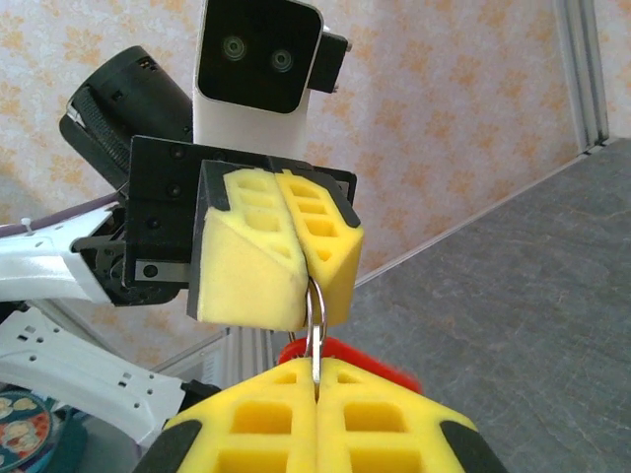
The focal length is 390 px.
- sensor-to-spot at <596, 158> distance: 64.8 cm
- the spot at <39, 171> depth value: 59.6 cm
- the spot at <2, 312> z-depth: 36.8 cm
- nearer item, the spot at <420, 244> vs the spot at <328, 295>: The spot at <328, 295>
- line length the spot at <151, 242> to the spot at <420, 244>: 62.0 cm
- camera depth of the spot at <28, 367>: 36.7 cm
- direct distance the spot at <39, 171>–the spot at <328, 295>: 66.9 cm
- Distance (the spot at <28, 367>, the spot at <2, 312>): 5.8 cm
